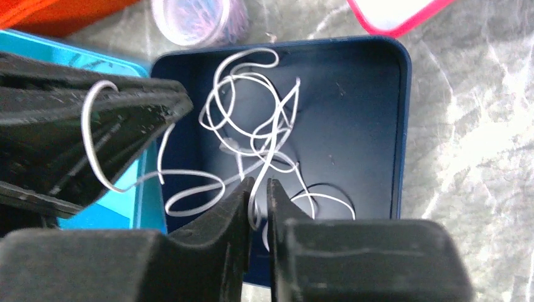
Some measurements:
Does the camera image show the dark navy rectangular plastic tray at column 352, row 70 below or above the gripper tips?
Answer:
Above.
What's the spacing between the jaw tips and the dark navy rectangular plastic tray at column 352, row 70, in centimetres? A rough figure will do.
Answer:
13 centimetres.
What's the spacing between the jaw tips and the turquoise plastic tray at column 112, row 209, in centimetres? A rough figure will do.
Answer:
26 centimetres.
